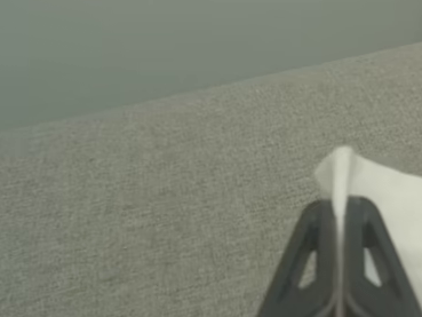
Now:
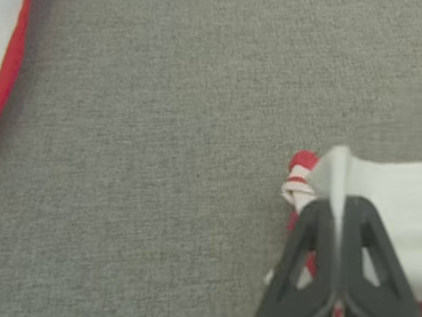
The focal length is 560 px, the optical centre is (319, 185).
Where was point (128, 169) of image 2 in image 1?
out of view
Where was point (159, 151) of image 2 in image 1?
out of view
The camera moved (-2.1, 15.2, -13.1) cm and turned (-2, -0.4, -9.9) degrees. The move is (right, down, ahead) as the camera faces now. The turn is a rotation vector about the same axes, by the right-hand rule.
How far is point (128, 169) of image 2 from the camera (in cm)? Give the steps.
Match in image 1: out of view, so can't triangulate
Depth by eye ~ 22.6 cm
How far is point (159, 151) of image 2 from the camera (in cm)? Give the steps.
Match in image 1: out of view, so can't triangulate
Depth by eye ~ 23.2 cm
